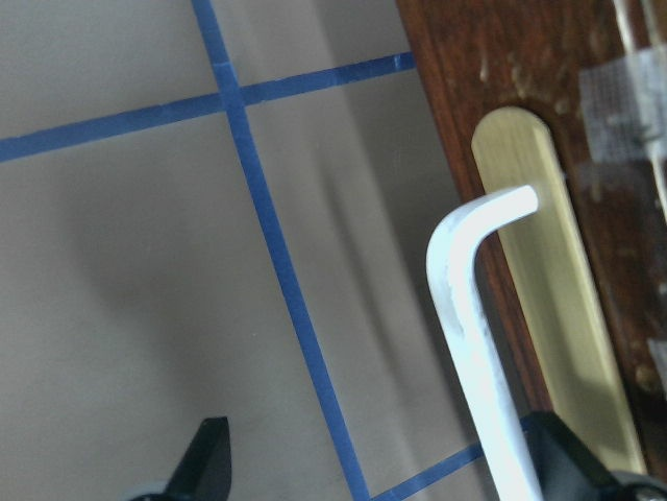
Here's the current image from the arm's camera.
the camera and the spot at pixel (x=238, y=481) more than 40 centimetres apart?
(A) No
(B) Yes
Answer:
A
If I drew a straight line from the spot at pixel (x=496, y=21) to the spot at pixel (x=113, y=45), how long would it be?
(A) 19.0 centimetres
(B) 9.2 centimetres
Answer:
A
What distance is the spot at pixel (x=113, y=45) from the camera at?
(A) 23.6 centimetres
(B) 41.2 centimetres
Answer:
A
Measured from the camera, is the spot at pixel (x=16, y=483) farther than the spot at pixel (x=423, y=458)?
(A) No
(B) Yes
Answer:
A
Estimate depth: the spot at pixel (x=377, y=148).
(A) 16.7 centimetres
(B) 28.1 centimetres
Answer:
B
depth check: the spot at pixel (x=496, y=21) vs the spot at pixel (x=424, y=58), which is farther
(A) the spot at pixel (x=496, y=21)
(B) the spot at pixel (x=424, y=58)
Answer:
B
